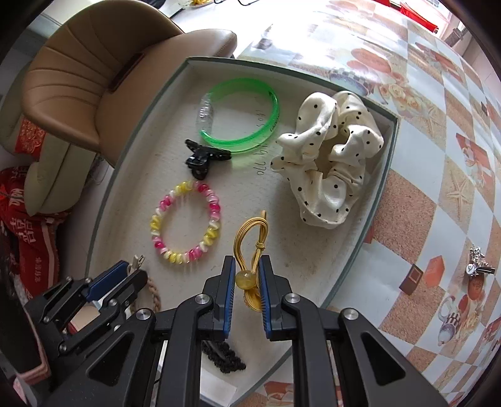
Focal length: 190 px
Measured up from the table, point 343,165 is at 2.9 centimeters.
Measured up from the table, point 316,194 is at 2.8 centimeters.
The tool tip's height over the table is 1.9 centimeters.
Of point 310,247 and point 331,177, point 310,247 is lower.
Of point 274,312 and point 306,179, point 306,179 is lower.
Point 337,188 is 2.5 centimeters above the table.
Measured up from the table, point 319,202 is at 2.7 centimeters.
